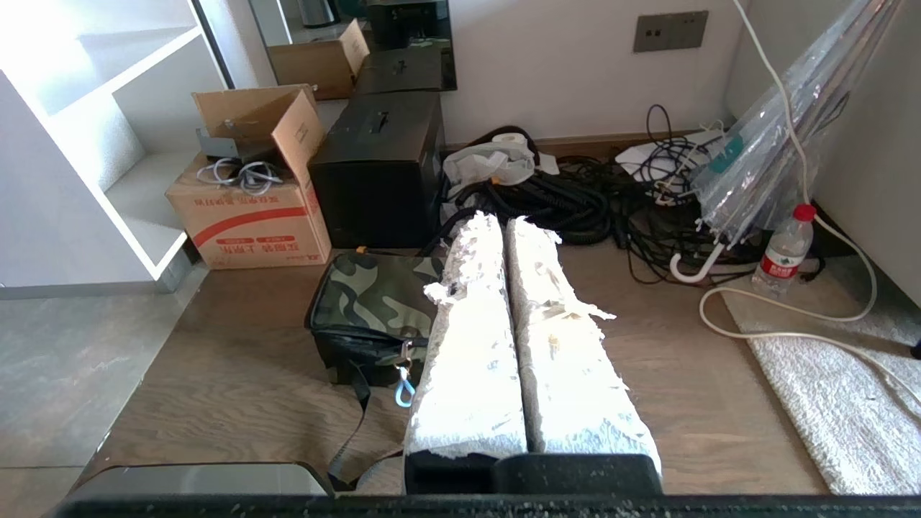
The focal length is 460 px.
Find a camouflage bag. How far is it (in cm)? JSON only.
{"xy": [372, 311], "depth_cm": 80.1}
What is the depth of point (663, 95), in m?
1.333
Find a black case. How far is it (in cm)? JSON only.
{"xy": [375, 164], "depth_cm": 102.3}
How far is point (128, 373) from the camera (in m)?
0.968
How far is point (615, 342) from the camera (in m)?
0.921
